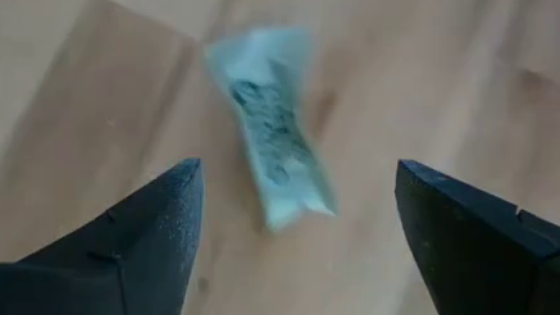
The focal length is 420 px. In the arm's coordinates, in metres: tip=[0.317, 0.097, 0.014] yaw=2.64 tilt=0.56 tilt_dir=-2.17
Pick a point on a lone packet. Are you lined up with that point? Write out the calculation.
Lone packet: pixel (272, 140)
Spot straight below the gripper: (295, 176)
Offset right in the image ≈ -0.007 m
Offset up in the image ≈ 0.011 m
Image right, in the arm's axes = (cos(yaw), sin(yaw)) = (cos(2.64), sin(2.64)) = (-0.877, 0.481)
Image up, in the arm's axes = (-sin(yaw), cos(yaw)) = (-0.481, -0.877)
Move = offset right × image right + offset up × image up = -0.007 × (-0.877, 0.481) + 0.011 × (-0.481, -0.877) = (0.001, -0.013) m
Goal = tip + move = (0.317, 0.097) + (0.001, -0.013) = (0.318, 0.084) m
Length of the move = √(0.001² + (-0.013)²) = 0.013 m
Lined up (within 0.02 m)? 0.013 < 0.02, so yes
